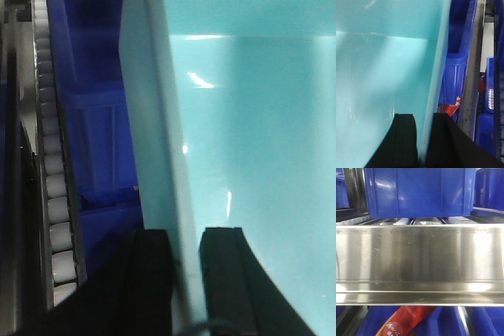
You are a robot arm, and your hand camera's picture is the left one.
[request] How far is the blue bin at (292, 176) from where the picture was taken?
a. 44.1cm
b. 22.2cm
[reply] b. 22.2cm
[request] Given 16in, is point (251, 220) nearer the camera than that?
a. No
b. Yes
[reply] b. Yes
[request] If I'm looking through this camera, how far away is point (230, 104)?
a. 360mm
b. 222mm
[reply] b. 222mm
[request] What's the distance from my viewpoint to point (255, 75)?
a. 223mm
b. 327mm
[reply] a. 223mm
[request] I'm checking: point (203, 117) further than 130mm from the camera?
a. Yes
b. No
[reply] a. Yes
